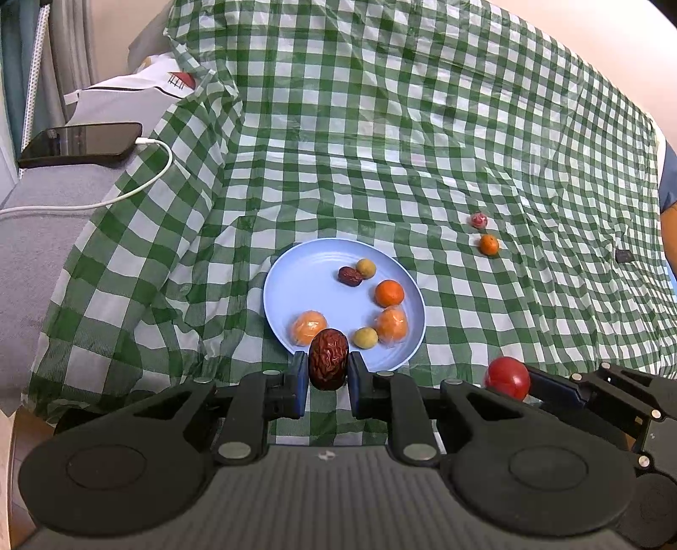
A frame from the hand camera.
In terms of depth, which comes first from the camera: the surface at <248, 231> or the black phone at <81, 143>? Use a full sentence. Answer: Measured from the camera, the closer of the surface at <248, 231> and the black phone at <81, 143> is the black phone at <81, 143>.
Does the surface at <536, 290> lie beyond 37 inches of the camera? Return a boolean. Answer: false
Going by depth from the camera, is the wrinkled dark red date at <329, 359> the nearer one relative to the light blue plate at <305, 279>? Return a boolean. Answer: true
